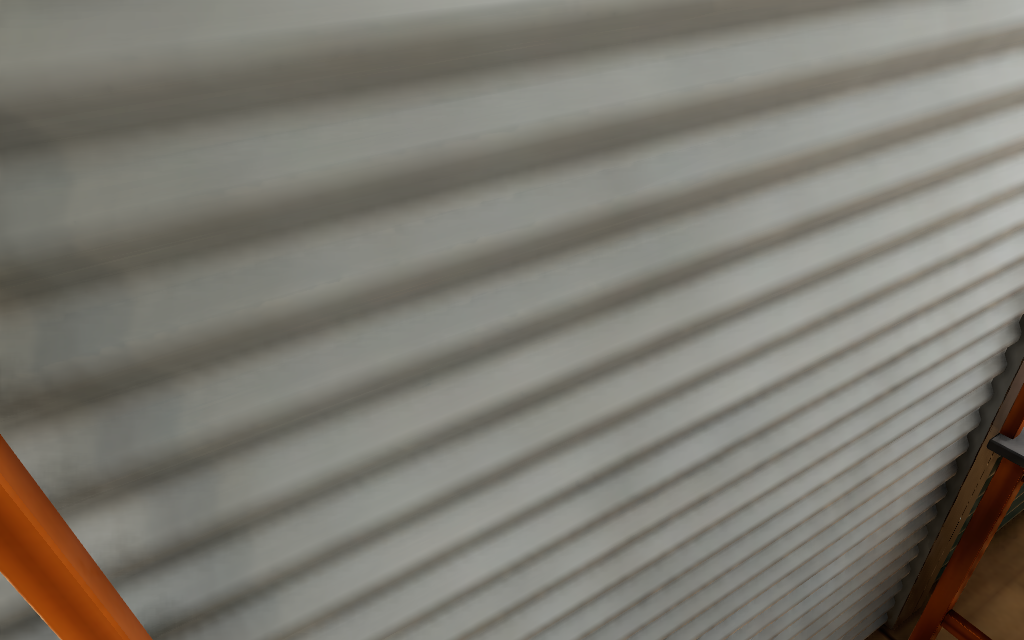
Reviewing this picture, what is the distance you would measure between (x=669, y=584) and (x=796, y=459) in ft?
0.954

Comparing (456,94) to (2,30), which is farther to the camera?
(456,94)

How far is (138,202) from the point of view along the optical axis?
1.098 feet

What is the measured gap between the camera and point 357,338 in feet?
1.498

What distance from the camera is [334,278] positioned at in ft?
1.355

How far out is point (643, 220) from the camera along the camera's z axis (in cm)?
55.0

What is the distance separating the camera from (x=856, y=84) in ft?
2.026

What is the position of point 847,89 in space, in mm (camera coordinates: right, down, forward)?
(357, -245, 614)

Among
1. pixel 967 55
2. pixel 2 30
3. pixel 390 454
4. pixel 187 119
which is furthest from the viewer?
pixel 967 55

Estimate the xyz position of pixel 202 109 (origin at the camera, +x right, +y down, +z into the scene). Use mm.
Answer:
(-181, -123, 338)

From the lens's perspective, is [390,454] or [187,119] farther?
[390,454]

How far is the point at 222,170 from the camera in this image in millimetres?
352

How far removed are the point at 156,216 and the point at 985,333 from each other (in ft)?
4.425

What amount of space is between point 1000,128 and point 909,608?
5.132 ft

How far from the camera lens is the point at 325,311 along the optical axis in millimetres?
423

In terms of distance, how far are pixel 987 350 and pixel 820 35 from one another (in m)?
0.948

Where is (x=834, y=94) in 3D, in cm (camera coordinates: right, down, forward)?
(33.9, -23.7, 60.8)

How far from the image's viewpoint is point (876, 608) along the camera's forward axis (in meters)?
1.631

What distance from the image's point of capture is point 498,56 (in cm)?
41.0

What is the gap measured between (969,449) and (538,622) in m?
1.224

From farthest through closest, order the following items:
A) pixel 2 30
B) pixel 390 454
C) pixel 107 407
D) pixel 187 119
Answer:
pixel 390 454
pixel 107 407
pixel 187 119
pixel 2 30

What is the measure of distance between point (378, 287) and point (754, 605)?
1.103 m

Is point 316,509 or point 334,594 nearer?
point 316,509
